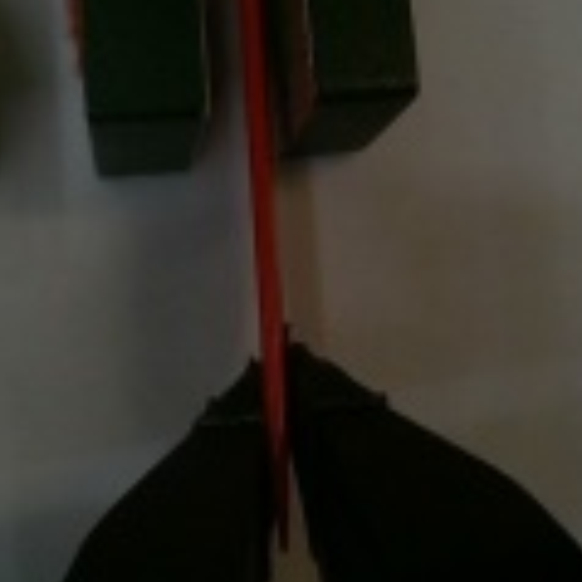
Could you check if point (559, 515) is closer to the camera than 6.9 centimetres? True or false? false
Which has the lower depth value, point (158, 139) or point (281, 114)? point (158, 139)
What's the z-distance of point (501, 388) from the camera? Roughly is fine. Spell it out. sixteen centimetres
